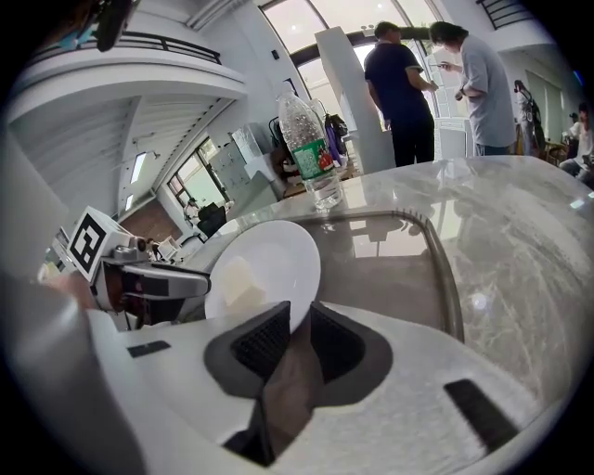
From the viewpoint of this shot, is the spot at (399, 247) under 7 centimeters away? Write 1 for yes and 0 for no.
0
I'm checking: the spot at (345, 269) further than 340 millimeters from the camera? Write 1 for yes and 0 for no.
0
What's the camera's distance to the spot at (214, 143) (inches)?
106.1
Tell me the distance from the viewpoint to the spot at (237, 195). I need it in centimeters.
296.4
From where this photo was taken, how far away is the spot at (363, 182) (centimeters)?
29.8
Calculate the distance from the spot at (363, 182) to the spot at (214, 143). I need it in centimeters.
378.5
